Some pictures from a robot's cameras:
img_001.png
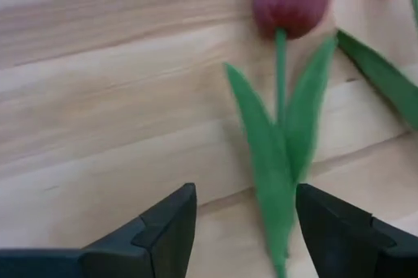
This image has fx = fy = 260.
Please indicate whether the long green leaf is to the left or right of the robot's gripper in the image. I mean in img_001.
right

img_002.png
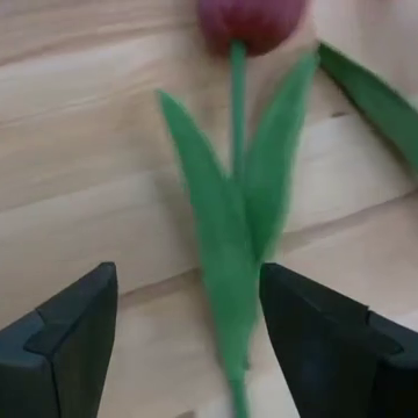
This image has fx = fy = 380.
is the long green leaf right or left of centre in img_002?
right

